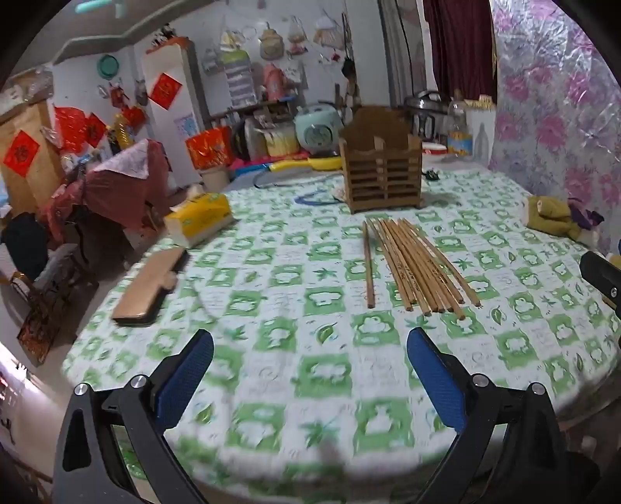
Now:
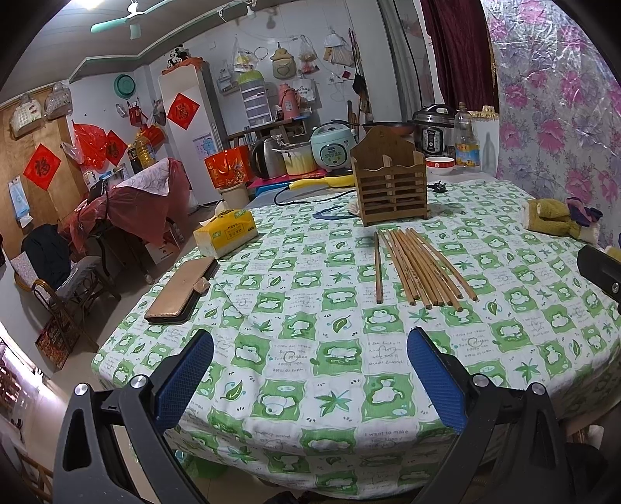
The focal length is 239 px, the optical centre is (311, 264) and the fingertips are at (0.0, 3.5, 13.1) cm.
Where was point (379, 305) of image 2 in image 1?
[370, 310]
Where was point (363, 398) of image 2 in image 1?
[354, 428]
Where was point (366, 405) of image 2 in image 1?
[359, 437]
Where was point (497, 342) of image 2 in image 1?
[503, 357]
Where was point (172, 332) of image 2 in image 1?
[137, 336]
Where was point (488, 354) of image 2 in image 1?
[494, 373]
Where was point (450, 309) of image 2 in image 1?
[451, 316]
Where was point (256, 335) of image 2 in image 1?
[228, 345]
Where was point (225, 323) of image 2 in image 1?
[193, 329]
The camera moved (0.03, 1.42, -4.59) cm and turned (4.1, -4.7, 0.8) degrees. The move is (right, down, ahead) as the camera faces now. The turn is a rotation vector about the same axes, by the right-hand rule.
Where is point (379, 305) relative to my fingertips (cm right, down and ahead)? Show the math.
In image 1: (370, 310)
Lens distortion: small
Without the rotation = (370, 310) rotated by (-4.1, 4.7, -0.8) degrees = (393, 328)
Disparity in y = 328 - 305 = 23 px
Pixels from centre = 328 - 264 = 64 px
Depth = (focal length × move down - pixels from centre × move ahead) / disparity = (239 × 1.42 - 64 × (-4.59)) / 23 = (339.38 - (-293.76)) / 23 = 633.14 / 23 = 27.5 cm
Right of the camera ≈ 8.0 cm
Down from the camera ≈ 5.0 cm
Offset = (right, down, depth) - fingertips = (8.0, 5.0, 27.5) - (0.0, 3.5, 13.1) = (8.0, 1.5, 14.4) cm
Would the fingertips close on that exact spot? no
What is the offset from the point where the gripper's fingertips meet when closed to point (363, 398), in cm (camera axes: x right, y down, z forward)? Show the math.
In image 1: (354, 428)
Lens distortion: too large to triangulate
Depth ≈ 17.3 cm
Right of the camera ≈ 4.3 cm
Down from the camera ≈ 11.2 cm
Offset = (right, down, depth) - fingertips = (4.3, 11.2, 17.3) - (0.0, 3.5, 13.1) = (4.3, 7.7, 4.2) cm
Would the fingertips close on that exact spot? no
